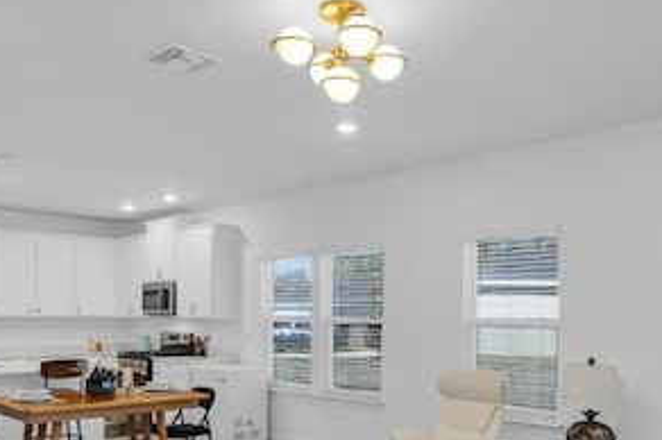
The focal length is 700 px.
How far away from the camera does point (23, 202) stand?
865cm

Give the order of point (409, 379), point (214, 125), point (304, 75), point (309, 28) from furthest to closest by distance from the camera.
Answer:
point (409, 379)
point (214, 125)
point (304, 75)
point (309, 28)

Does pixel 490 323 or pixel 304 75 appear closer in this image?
pixel 304 75

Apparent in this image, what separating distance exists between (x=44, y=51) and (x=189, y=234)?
192 inches

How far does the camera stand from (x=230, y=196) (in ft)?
25.9

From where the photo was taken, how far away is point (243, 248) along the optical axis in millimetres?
8194

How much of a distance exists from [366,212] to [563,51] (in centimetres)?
342

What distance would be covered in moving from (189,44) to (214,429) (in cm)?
480

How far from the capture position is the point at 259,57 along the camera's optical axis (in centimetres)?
375

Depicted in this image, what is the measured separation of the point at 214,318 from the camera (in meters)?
8.23

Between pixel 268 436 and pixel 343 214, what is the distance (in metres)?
2.60

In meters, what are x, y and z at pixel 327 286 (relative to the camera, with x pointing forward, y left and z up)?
(7.14, 0.01, -0.70)

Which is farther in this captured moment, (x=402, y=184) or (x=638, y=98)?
(x=402, y=184)

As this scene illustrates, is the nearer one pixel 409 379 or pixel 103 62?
pixel 103 62

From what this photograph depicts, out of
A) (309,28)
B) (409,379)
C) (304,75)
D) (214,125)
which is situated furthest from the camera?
(409,379)

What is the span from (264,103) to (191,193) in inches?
136

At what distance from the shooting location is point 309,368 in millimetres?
7266

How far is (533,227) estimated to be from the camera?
17.3 ft

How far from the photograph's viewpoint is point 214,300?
8.03 m

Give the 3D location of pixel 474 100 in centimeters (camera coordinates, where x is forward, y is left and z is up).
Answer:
(437, -90, 73)

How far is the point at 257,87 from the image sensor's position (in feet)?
13.9

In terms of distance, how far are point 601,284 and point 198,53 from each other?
3.08 meters

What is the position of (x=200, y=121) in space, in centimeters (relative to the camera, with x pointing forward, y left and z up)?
(497, 86, 65)
